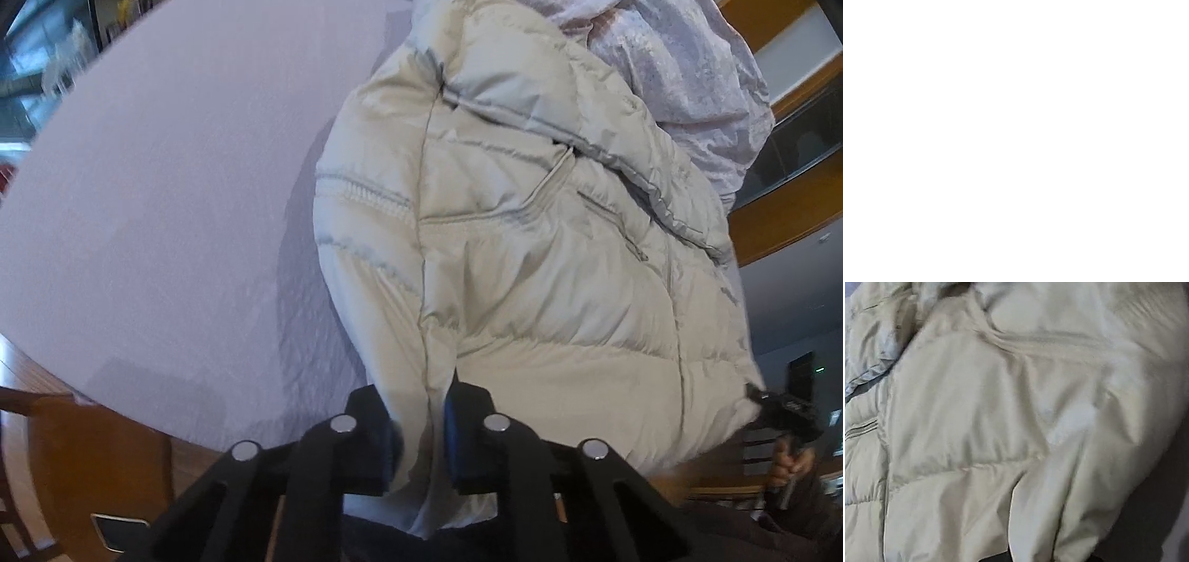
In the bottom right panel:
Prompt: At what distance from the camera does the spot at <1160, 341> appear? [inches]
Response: Its depth is about 3.9in.

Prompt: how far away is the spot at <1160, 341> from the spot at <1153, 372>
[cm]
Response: I'd say 1.4cm.

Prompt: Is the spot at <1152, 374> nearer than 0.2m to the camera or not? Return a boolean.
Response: True

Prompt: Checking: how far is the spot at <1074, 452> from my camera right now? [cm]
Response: The camera is 9.3cm from the spot at <1074, 452>.

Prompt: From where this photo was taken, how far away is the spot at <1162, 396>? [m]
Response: About 0.093m from the camera.

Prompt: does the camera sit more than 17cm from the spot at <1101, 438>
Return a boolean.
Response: False

